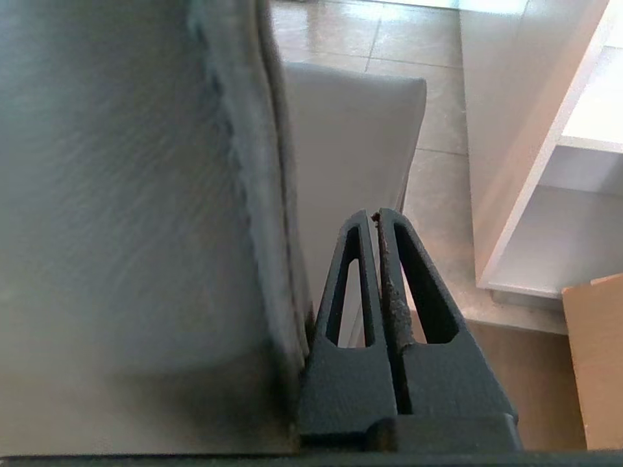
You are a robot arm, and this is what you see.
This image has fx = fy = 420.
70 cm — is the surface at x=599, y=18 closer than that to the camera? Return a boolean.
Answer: True
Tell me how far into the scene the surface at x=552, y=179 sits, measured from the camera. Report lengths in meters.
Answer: 1.006 m.
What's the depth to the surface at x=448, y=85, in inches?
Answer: 63.1 in.
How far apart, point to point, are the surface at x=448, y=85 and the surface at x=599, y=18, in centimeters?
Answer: 120.9 cm.
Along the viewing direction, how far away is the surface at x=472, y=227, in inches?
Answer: 42.2 in.
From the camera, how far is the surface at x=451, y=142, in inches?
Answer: 52.8 in.
